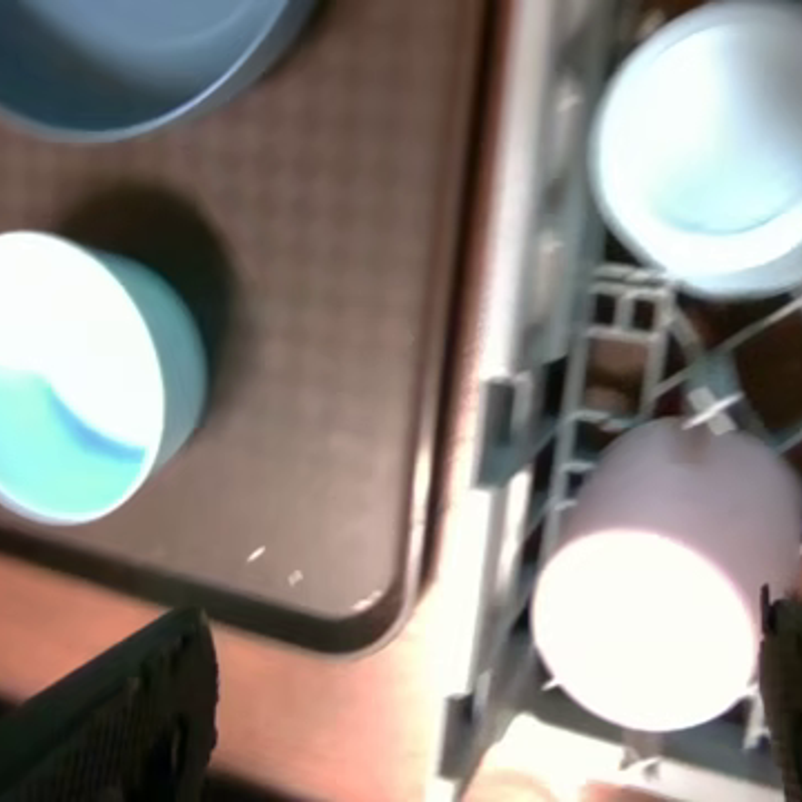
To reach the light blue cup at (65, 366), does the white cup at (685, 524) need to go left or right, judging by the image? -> left
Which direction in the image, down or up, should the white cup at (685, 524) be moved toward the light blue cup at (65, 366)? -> up
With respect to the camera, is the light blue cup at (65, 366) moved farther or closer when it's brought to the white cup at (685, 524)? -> closer
